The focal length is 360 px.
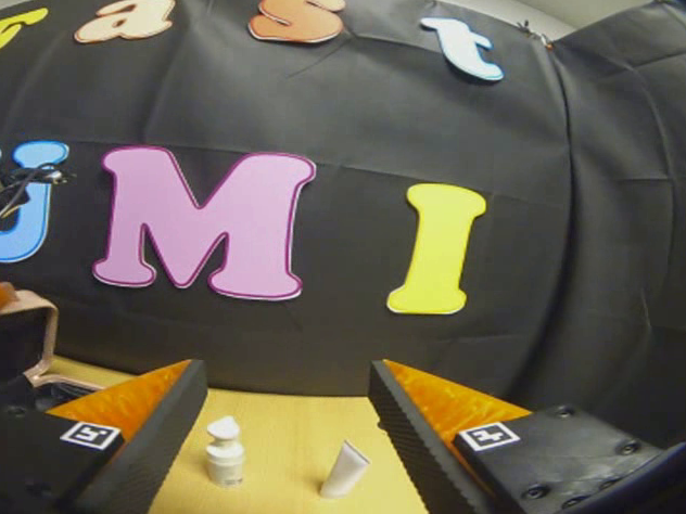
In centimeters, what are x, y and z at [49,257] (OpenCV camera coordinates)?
(-55.9, 1.1, 48.7)

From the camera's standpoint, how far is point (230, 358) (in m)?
0.621

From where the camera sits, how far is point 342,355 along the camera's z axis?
66.6 cm

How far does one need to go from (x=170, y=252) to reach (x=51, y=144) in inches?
14.27

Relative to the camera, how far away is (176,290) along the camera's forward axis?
0.562m

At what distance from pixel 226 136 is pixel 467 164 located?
48.6 cm

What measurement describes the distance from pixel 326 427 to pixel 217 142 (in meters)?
0.667

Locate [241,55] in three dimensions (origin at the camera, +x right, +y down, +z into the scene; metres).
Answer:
(-0.183, -0.447, 0.545)

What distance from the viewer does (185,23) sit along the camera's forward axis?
1.652 ft

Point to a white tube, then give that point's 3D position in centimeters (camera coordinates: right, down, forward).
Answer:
[345, 468], at (1.6, 30.3, 36.0)

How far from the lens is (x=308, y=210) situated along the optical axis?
59.9cm

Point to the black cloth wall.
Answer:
[568, 219]

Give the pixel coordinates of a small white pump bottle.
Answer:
(225, 449)

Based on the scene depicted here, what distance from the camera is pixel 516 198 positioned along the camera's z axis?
0.710 m

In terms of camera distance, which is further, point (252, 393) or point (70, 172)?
point (252, 393)

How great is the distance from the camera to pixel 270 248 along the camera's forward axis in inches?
23.22

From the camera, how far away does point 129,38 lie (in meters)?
0.473

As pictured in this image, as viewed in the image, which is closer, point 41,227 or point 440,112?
point 41,227

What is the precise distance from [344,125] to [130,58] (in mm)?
472
